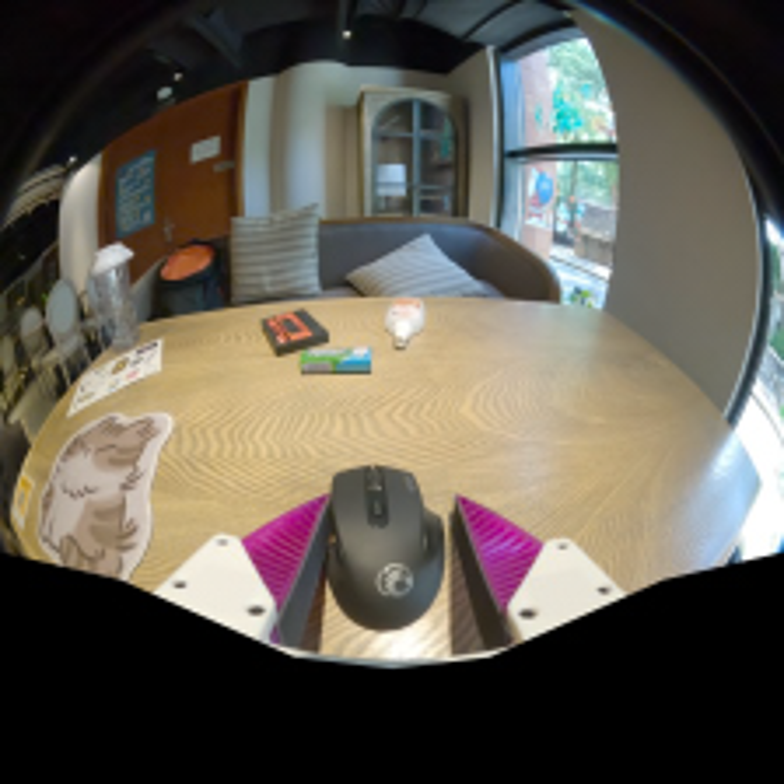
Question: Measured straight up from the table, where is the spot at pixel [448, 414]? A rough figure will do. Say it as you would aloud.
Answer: Zero millimetres

